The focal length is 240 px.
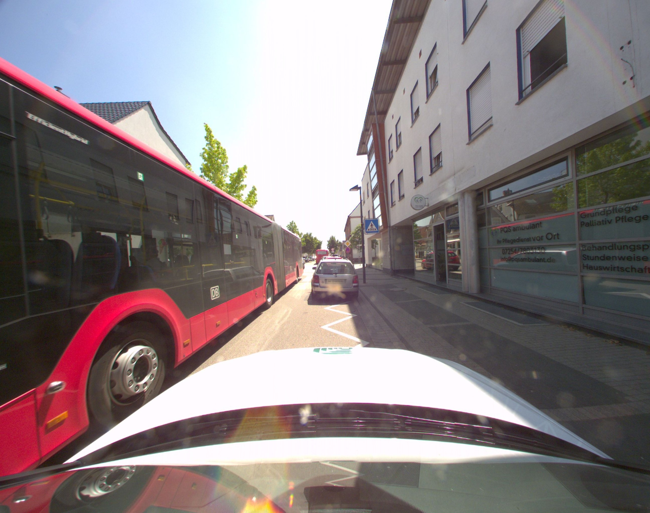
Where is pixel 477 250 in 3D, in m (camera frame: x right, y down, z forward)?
(4.50, -0.13, 7.38)

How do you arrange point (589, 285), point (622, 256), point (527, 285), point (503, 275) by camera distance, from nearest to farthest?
point (622, 256) → point (589, 285) → point (527, 285) → point (503, 275)

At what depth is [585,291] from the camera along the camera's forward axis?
14.0 ft

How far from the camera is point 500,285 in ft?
21.1

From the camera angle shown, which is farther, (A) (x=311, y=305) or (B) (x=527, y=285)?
(A) (x=311, y=305)

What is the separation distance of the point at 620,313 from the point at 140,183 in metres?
6.95

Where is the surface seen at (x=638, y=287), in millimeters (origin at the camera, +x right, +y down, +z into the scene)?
(4492, 473, 3539)

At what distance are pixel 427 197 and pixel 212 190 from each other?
8118mm

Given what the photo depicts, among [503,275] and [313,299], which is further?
[313,299]

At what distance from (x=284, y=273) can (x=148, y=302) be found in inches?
299

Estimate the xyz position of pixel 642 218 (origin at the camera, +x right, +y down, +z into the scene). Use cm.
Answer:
(441, -51, 342)

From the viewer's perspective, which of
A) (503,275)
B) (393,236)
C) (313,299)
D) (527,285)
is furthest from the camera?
(393,236)

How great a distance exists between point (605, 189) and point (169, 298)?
23.6ft

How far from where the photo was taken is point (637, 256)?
3.55 meters

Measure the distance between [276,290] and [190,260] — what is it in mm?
2991

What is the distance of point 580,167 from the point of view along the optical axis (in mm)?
4358

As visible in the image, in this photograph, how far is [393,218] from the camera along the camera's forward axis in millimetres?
15022

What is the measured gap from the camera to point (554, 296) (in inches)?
193

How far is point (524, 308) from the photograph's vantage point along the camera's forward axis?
511 cm

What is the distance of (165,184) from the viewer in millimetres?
2969

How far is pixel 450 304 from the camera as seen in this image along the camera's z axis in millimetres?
6503

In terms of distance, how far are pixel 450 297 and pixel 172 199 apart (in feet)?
24.3

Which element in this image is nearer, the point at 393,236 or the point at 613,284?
the point at 613,284
